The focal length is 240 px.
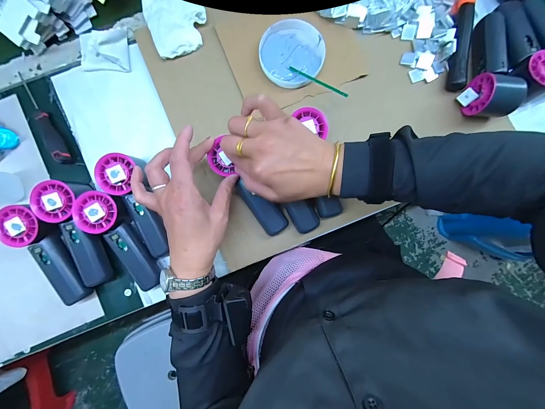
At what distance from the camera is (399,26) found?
386 millimetres

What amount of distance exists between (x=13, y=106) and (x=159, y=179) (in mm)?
322

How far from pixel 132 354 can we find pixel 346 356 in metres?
0.714

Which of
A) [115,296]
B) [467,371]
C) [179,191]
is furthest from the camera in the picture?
[115,296]

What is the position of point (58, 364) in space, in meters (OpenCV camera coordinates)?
(-0.930, 0.697, 1.034)

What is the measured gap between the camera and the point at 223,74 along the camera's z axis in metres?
0.383

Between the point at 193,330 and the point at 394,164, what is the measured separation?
28.8 centimetres

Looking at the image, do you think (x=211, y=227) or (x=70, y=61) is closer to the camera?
(x=211, y=227)

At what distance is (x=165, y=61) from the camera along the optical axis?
378 mm

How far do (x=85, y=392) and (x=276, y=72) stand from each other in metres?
1.475

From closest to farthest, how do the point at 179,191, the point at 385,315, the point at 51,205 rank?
the point at 385,315
the point at 179,191
the point at 51,205

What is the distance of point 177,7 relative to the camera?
1.239ft

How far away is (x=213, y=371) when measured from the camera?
28.7 cm

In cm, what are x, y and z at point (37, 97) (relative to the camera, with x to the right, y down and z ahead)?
(-37.2, -17.0, 37.6)

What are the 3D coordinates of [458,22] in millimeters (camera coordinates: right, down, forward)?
(291, -285, 372)

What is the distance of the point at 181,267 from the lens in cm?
27.8

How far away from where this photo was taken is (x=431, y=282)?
0.205 metres

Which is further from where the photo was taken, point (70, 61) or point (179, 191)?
point (70, 61)

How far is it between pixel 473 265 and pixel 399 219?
1.223ft

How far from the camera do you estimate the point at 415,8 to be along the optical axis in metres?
0.386

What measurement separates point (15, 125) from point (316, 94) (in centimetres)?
48.2

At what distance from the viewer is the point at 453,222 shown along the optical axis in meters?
1.050

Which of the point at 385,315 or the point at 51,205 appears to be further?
the point at 51,205
